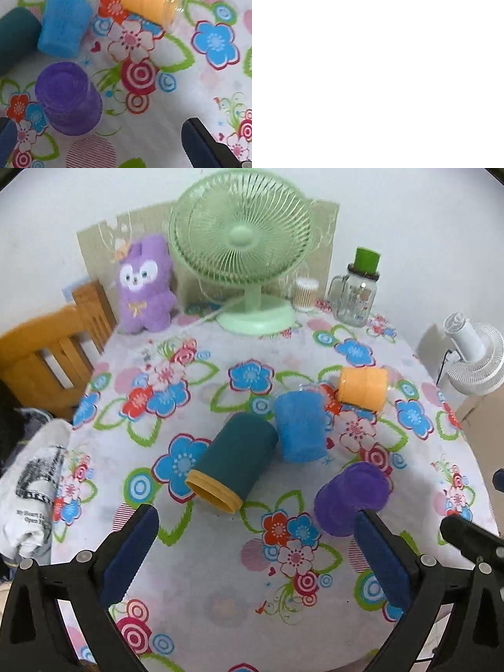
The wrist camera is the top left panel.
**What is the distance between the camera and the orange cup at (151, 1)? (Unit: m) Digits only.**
0.277

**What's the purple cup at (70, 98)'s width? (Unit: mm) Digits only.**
52

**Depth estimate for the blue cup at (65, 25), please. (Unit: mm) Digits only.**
267

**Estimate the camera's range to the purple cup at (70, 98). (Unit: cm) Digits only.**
19.7

